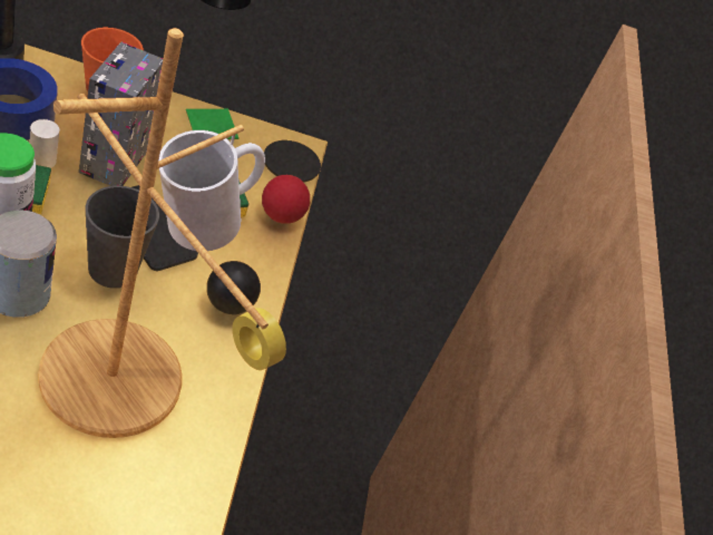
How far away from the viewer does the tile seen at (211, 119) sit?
5.0 feet from the camera.
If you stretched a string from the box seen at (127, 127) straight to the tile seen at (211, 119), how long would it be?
Around 0.8 feet.
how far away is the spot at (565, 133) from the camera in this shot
4.9 feet, roughly.
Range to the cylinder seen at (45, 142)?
4.3 feet, roughly.
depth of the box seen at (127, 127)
Its depth is about 4.3 feet.
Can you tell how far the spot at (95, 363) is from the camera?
3.8 feet from the camera.
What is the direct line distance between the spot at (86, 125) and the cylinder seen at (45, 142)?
~0.2 feet
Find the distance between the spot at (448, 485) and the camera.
About 5.0 feet from the camera.
